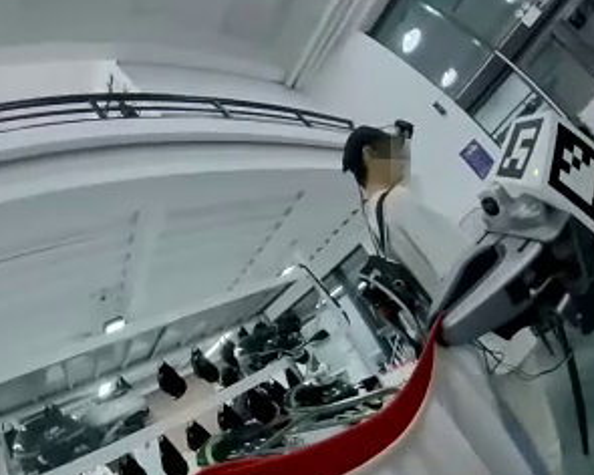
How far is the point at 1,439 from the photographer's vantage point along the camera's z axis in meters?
0.792

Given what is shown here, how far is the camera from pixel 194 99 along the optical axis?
3.181 m

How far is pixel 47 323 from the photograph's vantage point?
2265mm

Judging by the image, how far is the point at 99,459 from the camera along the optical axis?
2.271 ft

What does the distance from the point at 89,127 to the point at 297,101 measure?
416.0 centimetres

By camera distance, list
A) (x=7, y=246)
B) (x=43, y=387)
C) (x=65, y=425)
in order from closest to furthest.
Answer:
1. (x=65, y=425)
2. (x=43, y=387)
3. (x=7, y=246)

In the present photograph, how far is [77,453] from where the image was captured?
71.2 cm

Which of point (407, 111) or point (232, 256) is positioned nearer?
point (232, 256)

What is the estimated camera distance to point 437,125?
4.493m

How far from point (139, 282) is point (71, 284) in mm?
653

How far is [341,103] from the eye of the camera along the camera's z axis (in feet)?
17.633

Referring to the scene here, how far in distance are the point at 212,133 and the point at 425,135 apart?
136.40 inches

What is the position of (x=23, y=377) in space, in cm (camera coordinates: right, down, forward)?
(-102.0, 49.2, 75.1)

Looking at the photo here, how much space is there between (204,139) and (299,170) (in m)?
0.865

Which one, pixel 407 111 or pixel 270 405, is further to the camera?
pixel 407 111

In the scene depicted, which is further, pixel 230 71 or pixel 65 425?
pixel 230 71

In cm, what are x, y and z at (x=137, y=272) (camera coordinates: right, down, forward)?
(-139.7, 26.7, 246.9)

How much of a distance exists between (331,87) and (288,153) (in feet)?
10.787

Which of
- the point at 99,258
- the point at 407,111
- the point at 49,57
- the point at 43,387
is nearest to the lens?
the point at 43,387

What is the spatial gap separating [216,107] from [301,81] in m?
2.926

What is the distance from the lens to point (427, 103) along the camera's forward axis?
4.551 m

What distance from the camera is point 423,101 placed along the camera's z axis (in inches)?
180.22

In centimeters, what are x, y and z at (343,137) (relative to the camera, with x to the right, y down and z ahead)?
(52.2, -108.1, 355.3)
